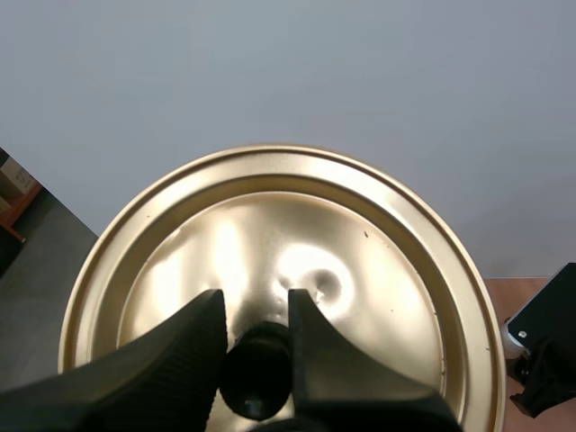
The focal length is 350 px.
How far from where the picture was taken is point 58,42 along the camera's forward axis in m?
0.329

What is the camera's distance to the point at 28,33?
0.325m

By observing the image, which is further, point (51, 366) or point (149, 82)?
point (51, 366)

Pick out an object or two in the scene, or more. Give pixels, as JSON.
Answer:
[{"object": "lid", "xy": [378, 269]}]

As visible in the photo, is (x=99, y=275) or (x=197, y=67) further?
(x=197, y=67)

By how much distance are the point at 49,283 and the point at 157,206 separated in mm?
2175

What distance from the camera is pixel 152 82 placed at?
35.0cm

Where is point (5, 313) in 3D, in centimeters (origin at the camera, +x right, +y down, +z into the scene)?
(-149.7, 51.0, 179.8)

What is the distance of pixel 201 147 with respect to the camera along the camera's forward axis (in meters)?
0.406

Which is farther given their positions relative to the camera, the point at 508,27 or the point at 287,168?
the point at 508,27

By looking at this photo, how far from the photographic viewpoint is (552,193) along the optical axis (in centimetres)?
40.3

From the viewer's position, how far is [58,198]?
19.78 inches

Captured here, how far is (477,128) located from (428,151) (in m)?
0.051

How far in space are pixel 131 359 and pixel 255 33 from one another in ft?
0.988

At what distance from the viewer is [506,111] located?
1.101 ft

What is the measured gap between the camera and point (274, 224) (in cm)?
15.5

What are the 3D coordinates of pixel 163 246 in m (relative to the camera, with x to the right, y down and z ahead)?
(-0.060, 0.014, 0.159)

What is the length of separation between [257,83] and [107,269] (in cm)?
24.9
